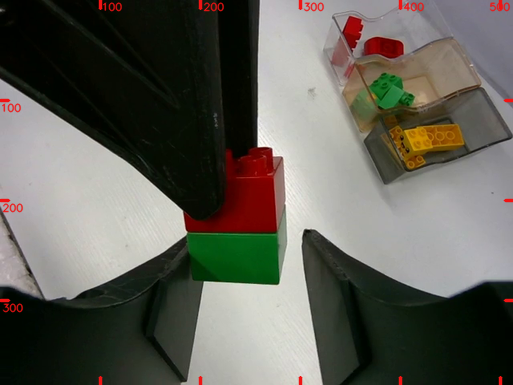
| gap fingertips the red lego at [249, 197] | 2 in |
